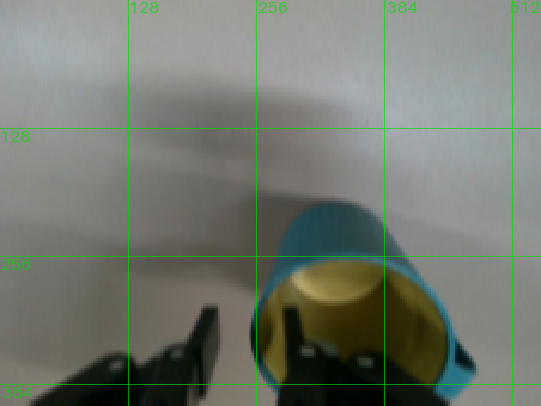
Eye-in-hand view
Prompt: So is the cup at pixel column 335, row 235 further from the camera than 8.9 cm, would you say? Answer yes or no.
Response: yes

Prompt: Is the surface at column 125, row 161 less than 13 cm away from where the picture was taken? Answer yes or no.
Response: no

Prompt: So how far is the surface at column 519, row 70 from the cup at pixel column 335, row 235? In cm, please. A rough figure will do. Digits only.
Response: 14

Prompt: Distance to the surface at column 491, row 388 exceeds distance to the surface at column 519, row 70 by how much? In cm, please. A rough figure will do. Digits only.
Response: 5

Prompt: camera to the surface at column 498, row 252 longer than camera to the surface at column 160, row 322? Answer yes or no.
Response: no

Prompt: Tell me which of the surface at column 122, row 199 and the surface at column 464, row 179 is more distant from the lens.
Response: surface at column 122, row 199

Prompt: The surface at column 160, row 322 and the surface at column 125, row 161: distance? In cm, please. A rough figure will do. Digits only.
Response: 13

